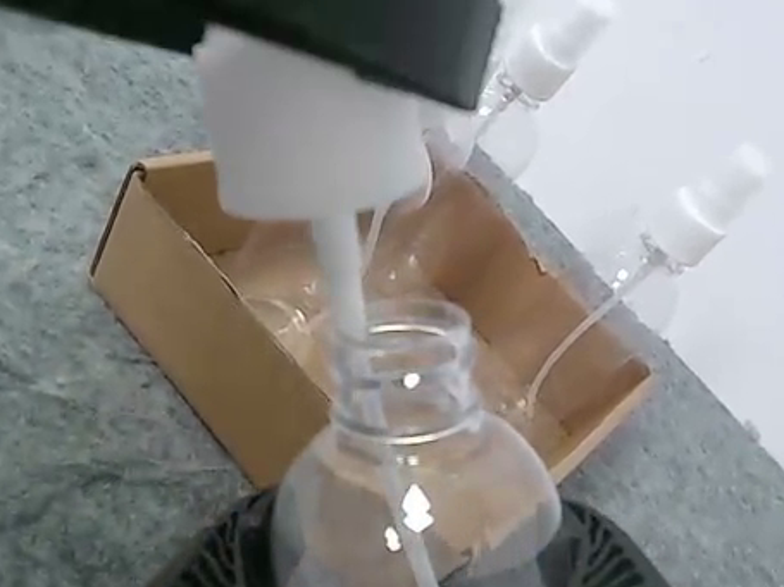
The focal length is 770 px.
1. the white cap at (688, 229), width
A rough figure will do. Reply in plain English.
It's about 16 mm across.
